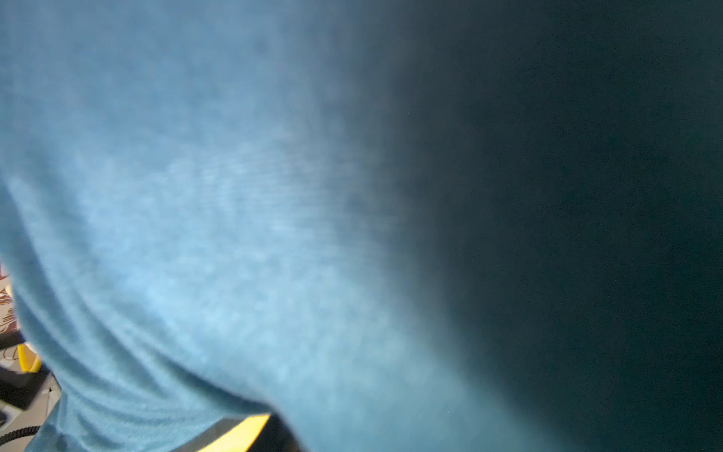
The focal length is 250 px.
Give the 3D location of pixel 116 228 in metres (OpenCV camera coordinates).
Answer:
(-0.053, 0.001, 0.056)

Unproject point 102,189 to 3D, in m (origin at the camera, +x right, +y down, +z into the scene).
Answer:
(-0.054, -0.007, 0.054)

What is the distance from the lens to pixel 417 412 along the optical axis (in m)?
0.056

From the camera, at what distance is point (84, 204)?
0.184ft

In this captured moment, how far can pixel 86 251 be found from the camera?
61 millimetres

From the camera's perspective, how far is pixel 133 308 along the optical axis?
6.3 centimetres

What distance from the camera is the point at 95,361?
0.269 feet

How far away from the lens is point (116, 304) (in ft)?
0.211

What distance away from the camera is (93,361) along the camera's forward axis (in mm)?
83

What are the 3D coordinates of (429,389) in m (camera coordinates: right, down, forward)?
(0.015, 0.033, 0.055)

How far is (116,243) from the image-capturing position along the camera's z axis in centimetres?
5.7

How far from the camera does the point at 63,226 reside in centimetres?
5.8
